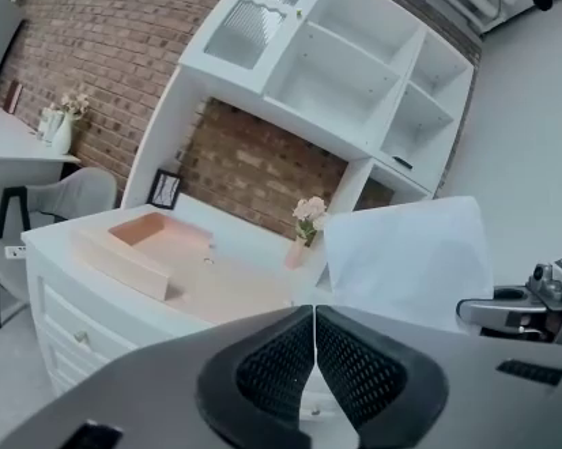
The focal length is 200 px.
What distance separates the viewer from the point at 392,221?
213mm

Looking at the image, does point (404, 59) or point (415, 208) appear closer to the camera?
point (415, 208)

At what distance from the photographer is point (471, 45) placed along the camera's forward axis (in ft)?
2.407

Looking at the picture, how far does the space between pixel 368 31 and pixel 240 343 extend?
1.182 meters

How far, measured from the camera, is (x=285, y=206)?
95.3 centimetres

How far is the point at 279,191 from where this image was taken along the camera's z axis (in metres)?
0.937

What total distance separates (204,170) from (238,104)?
33.8 centimetres

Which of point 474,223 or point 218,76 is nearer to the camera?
point 474,223

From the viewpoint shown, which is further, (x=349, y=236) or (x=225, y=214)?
(x=225, y=214)

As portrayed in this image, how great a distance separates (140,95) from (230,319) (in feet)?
3.563

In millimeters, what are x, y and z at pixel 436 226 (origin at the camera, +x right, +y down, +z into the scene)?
(179, 6, 199)

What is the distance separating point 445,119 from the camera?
606 millimetres

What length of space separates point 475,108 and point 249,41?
1.319m

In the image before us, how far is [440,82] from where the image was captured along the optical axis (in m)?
0.695

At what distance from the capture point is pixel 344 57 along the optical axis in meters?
0.598

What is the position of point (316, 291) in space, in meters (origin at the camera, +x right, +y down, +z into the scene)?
(0.120, 0.239, 0.704)

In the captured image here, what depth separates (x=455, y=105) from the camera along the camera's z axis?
594 millimetres

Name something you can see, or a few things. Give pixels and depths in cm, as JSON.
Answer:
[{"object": "paper", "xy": [407, 253], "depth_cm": 20.7}]
